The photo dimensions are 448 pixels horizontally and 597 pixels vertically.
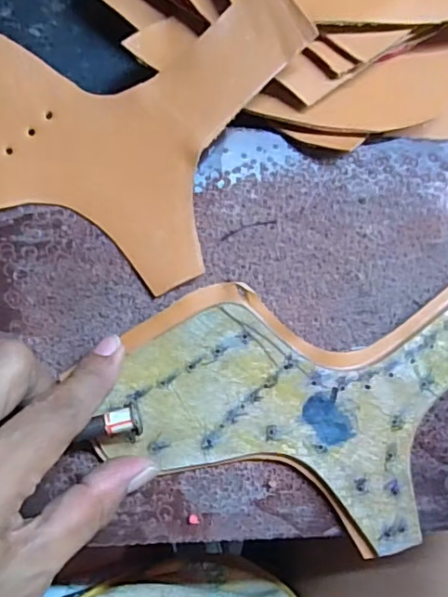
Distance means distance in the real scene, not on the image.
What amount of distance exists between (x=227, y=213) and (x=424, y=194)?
0.094m

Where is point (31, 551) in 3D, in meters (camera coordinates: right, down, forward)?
(-0.064, 0.084, 0.177)

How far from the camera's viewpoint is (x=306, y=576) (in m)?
0.340

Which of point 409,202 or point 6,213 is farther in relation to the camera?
point 409,202

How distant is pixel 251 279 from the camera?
24.7 cm

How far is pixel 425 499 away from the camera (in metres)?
0.242

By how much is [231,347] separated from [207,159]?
0.277ft

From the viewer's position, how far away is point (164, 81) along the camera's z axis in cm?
24.0

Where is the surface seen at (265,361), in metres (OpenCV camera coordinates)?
(0.017, 0.027, 0.234)

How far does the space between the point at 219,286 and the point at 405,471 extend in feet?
0.361

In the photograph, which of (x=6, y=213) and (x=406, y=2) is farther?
(x=406, y=2)

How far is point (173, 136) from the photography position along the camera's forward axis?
239 millimetres

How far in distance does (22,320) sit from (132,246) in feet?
0.180

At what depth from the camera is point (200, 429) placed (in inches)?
8.86

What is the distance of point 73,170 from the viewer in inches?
9.40

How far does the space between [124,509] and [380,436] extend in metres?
0.111

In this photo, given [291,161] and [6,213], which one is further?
[291,161]

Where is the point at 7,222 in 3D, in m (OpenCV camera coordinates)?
(-0.090, -0.031, 0.232)

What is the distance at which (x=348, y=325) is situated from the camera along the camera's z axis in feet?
0.824

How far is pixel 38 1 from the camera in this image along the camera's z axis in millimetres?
278

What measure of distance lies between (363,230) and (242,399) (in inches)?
3.78
